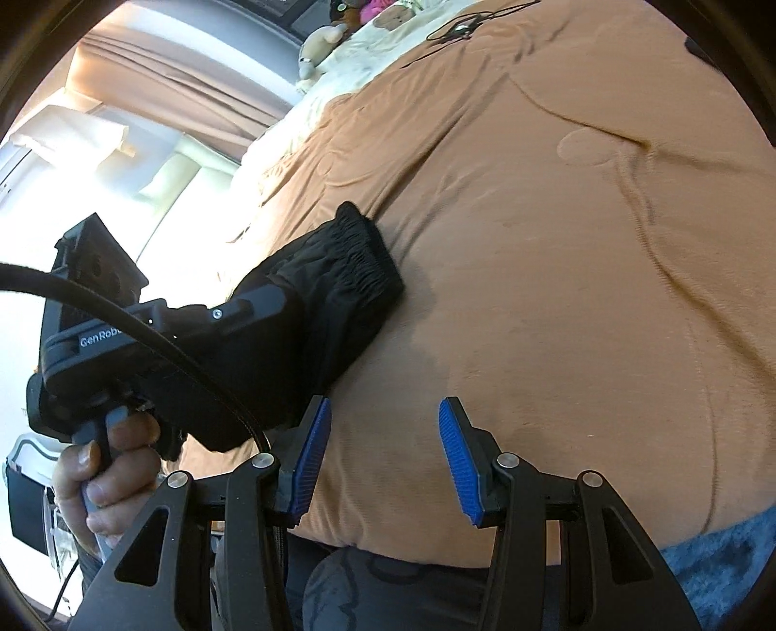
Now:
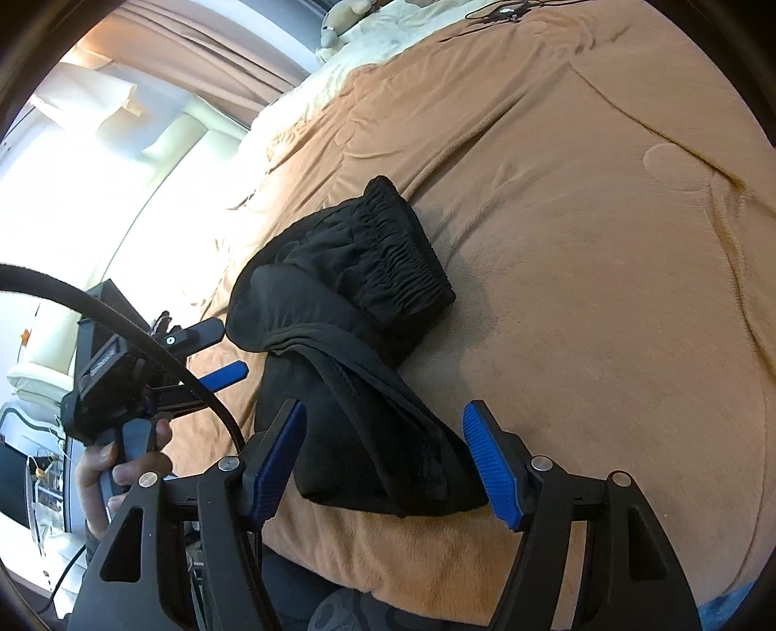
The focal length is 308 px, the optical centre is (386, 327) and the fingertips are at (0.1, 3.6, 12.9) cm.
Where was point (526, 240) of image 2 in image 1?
[461, 234]
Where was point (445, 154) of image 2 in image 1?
[401, 173]
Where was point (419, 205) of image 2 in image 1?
[381, 221]
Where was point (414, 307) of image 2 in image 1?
[370, 295]
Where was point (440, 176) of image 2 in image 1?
[397, 195]
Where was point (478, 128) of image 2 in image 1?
[428, 147]
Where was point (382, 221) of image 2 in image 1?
[349, 236]
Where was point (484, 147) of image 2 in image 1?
[431, 162]
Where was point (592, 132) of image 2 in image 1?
[519, 133]
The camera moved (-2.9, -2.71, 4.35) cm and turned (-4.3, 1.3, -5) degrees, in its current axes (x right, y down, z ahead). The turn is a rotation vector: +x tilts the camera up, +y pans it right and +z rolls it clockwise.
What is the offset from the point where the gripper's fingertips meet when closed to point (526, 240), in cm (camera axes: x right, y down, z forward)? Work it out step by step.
Match in image 1: (461, 234)
Lens distortion: too large to triangulate
Depth: about 16.6 cm
Right of the camera: about 8.4 cm
Down from the camera: about -5.2 cm
Offset = (right, down, depth) - fingertips = (8.4, -5.2, 16.6) - (0.1, 3.6, 12.9) = (8.3, -8.8, 3.7) cm
Would closing now pinch that exact spot? no
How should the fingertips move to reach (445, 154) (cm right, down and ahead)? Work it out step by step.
Match in image 1: (401, 173)
Lens distortion: too large to triangulate
Depth: about 25.3 cm
Right of the camera: about 5.5 cm
Down from the camera: about -16.3 cm
Offset = (right, down, depth) - fingertips = (5.5, -16.3, 25.3) - (0.1, 3.6, 12.9) = (5.4, -19.9, 12.4) cm
Would closing now pinch that exact spot? no
